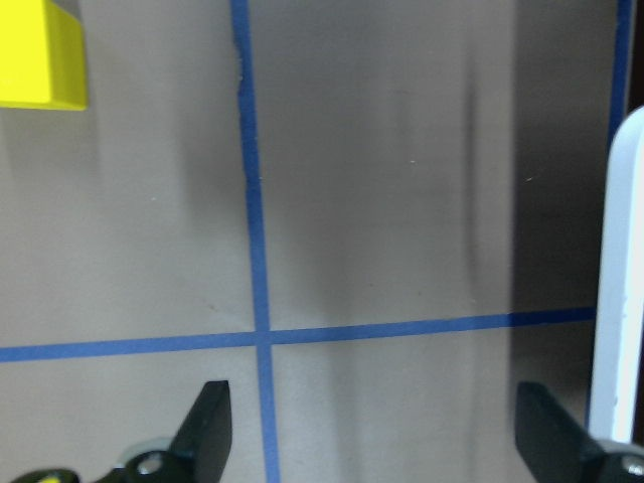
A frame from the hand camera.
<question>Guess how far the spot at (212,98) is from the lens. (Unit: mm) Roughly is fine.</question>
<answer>281mm</answer>
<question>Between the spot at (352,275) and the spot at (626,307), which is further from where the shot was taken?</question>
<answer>the spot at (352,275)</answer>
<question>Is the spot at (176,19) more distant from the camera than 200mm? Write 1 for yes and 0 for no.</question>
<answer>1</answer>
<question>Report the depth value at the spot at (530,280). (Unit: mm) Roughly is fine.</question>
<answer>331mm</answer>
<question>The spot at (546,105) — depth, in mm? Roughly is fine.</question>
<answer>305mm</answer>
